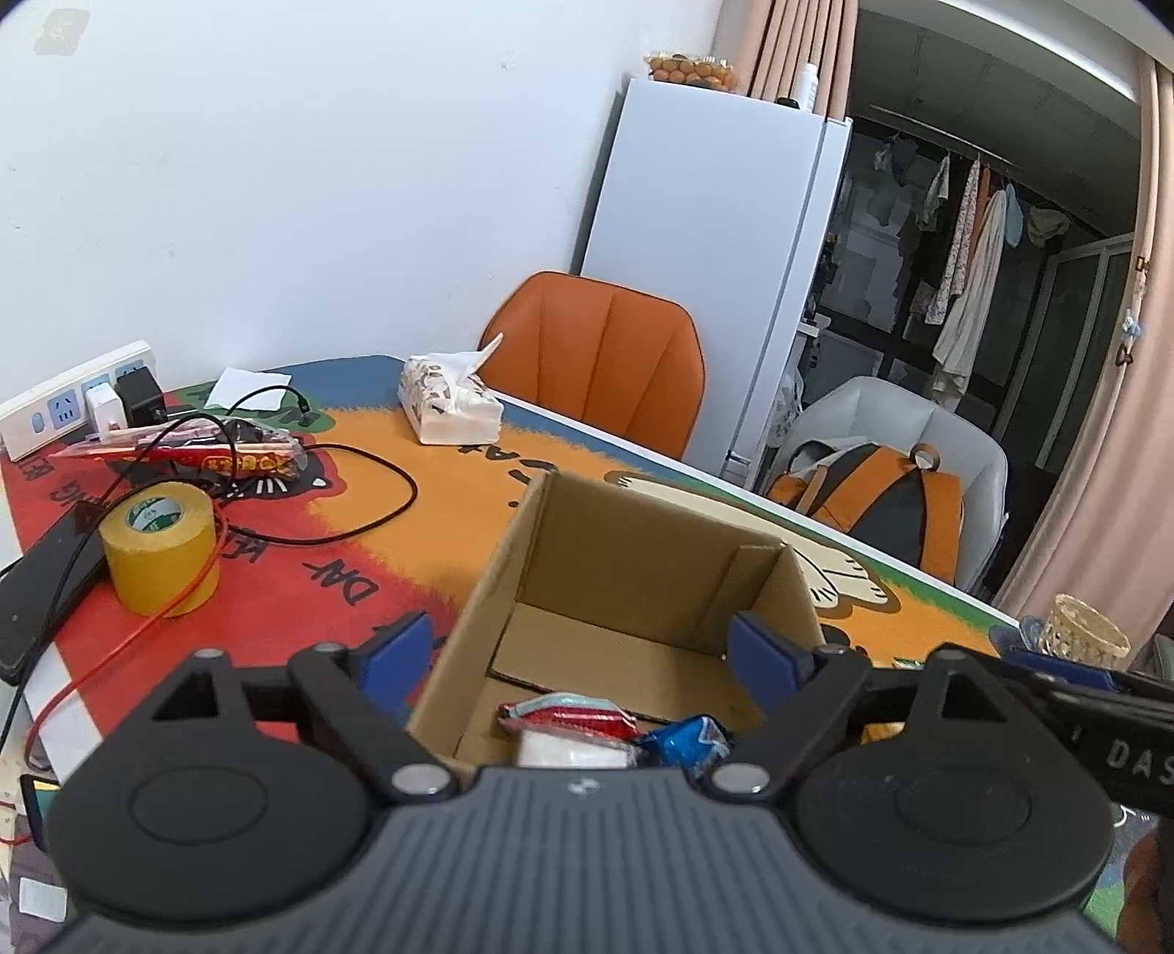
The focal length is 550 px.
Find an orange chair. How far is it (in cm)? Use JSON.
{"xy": [602, 368], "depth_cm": 118.2}
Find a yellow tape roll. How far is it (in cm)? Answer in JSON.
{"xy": [157, 547], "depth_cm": 23.7}
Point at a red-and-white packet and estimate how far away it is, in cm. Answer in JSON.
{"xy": [564, 716], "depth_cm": 25.6}
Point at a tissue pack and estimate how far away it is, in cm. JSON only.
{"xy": [447, 412], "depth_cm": 54.3}
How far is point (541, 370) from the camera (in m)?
1.16
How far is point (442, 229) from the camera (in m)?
0.86
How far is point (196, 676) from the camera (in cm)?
7.6
